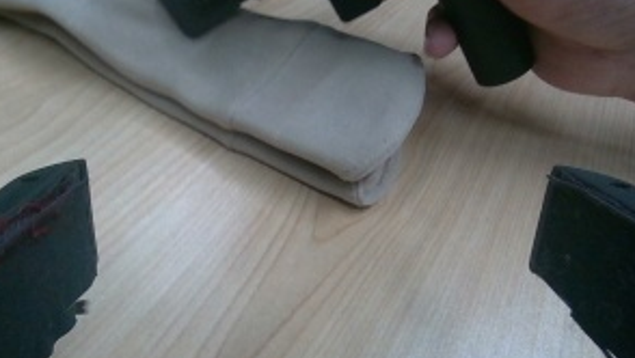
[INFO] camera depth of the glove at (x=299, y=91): 18.2 cm.
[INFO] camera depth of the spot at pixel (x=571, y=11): 16.0 cm.
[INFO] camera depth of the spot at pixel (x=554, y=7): 16.0 cm.
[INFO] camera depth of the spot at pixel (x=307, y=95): 18.0 cm.
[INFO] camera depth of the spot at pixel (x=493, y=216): 18.6 cm.
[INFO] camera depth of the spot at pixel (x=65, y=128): 18.1 cm.
